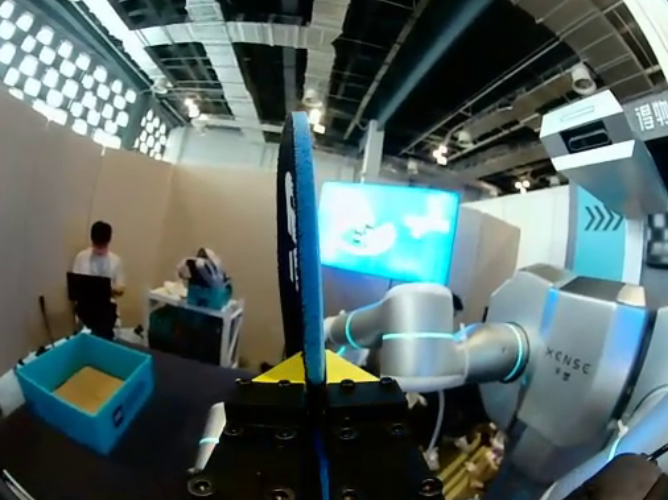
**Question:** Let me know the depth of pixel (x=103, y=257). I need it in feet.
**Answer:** Around 5.7 feet.

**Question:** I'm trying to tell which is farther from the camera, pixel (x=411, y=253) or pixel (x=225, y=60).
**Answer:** Pixel (x=225, y=60).

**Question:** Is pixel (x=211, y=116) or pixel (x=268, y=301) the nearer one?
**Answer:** Pixel (x=268, y=301).

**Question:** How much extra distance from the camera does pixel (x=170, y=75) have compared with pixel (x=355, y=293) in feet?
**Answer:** Around 7.4 feet.

